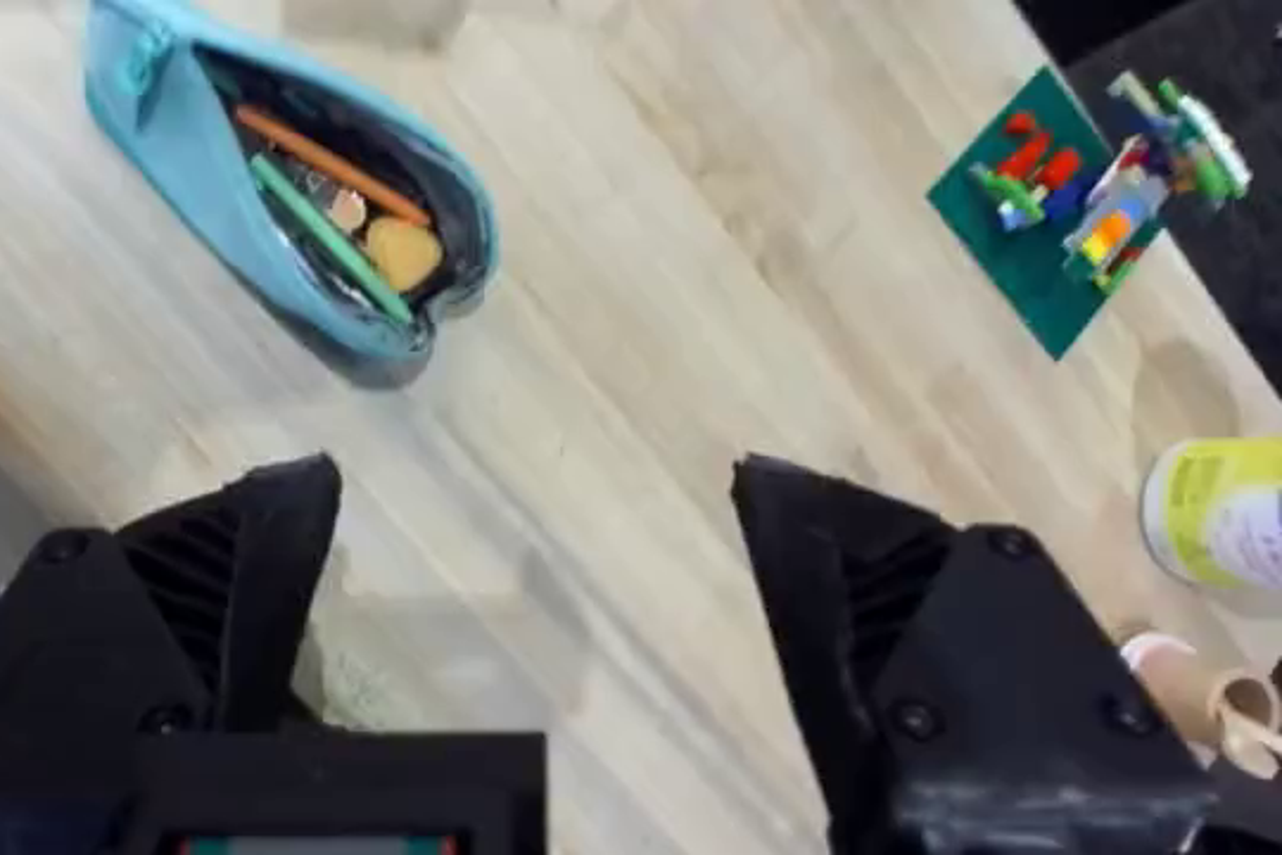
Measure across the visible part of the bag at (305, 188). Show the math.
True span: about 22.0 cm
Opposite edges: (86, 63), (480, 289)
Span in pixels = sqrt((480 - 86)^2 + (289 - 63)^2) = 454 px
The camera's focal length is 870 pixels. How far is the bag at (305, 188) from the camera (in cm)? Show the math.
Depth = focal length * true span / span in pixels = 870 * 22.0 / 454 = 42.2 cm
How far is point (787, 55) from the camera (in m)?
0.589
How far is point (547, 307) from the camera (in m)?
0.525
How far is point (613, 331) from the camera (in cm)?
53.6
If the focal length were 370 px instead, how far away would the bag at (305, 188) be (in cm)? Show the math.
Depth = focal length * true span / span in pixels = 370 * 22.0 / 454 = 17.9 cm
